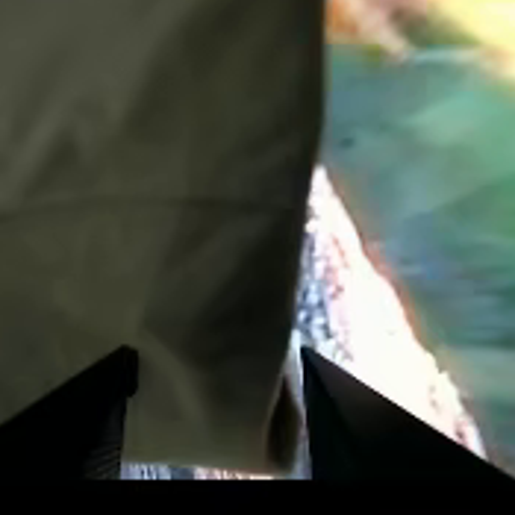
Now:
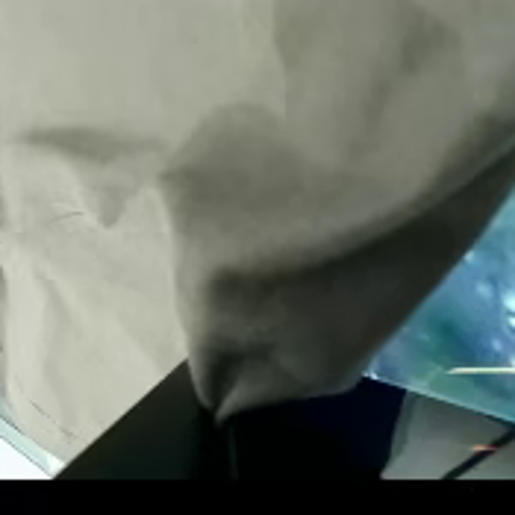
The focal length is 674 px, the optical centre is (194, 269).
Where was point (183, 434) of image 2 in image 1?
on the gripper
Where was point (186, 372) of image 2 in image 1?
on the gripper
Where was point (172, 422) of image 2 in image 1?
on the gripper
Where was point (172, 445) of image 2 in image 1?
on the gripper
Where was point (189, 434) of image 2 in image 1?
on the gripper
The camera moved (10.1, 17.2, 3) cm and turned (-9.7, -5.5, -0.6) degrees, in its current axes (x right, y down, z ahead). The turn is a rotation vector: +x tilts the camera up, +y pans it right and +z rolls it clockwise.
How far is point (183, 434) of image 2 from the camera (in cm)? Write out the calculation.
In image 1: it moves with the camera, so can't triangulate
Depth ≈ 11.4 cm
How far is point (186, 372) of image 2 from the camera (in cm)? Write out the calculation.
In image 1: it moves with the camera, so can't triangulate
Depth ≈ 14.2 cm
